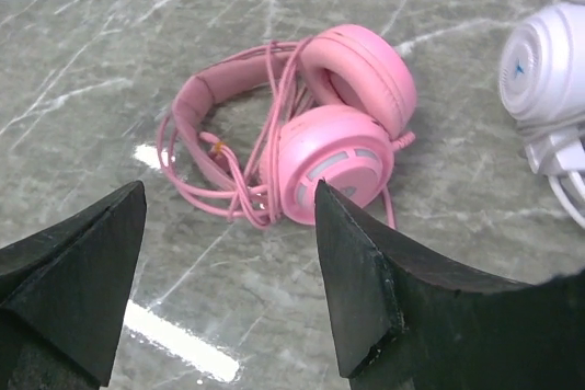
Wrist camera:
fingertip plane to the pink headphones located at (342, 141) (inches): 4.5
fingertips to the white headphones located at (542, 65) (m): 0.274
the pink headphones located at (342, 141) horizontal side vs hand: right
